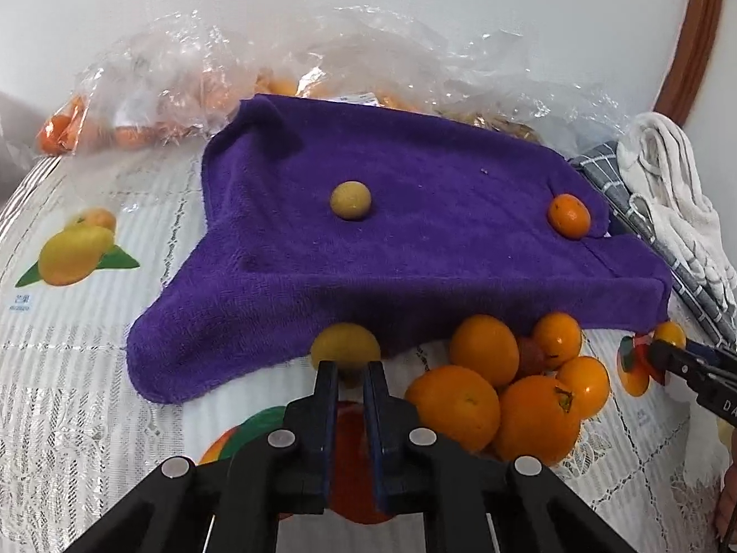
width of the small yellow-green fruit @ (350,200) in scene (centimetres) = 2.5
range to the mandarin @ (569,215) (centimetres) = 24.2
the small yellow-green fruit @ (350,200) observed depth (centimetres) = 19.6
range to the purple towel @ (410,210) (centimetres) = 22.9
